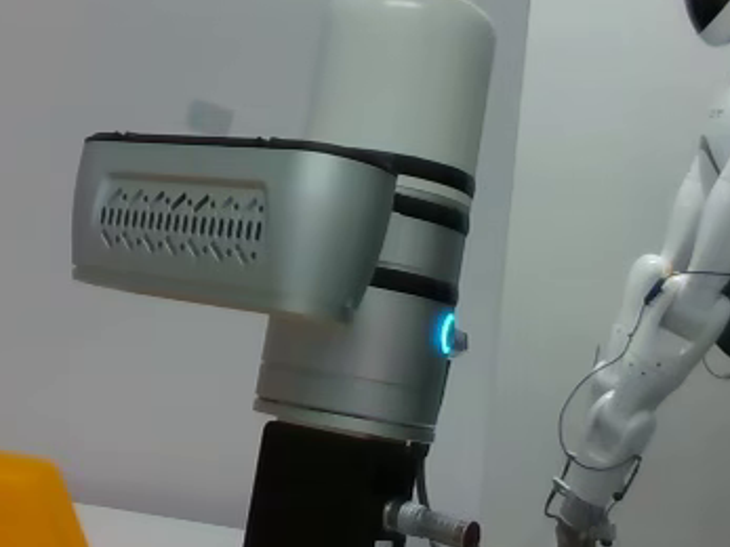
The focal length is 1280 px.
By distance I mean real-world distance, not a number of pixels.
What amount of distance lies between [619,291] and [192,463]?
1857 mm

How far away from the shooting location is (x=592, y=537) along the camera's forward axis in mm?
2202

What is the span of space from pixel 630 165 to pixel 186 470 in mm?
1871

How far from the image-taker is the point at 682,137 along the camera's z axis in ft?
8.493

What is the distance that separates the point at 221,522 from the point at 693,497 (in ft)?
6.057

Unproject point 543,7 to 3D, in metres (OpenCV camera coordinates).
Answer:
(0.360, -0.539, 2.604)

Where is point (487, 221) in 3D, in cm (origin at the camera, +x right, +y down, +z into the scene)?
(7.9, -3.4, 84.3)

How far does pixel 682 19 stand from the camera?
8.416 ft

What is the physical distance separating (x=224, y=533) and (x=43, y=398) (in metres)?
0.168

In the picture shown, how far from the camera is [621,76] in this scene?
8.505 ft

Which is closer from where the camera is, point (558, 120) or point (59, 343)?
point (59, 343)

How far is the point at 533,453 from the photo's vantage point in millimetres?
2684

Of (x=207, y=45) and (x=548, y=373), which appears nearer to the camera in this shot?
(x=207, y=45)

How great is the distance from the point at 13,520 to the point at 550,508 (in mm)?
1856

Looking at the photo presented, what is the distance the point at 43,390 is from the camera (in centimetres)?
89.7

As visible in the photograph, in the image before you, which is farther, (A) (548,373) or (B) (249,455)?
(A) (548,373)

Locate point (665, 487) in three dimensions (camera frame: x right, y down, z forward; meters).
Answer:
(0.580, 0.413, 2.575)

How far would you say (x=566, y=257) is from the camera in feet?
8.665

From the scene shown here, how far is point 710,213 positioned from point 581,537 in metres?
0.603

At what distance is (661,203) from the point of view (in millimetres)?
2606

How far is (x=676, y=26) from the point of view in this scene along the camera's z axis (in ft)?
8.423
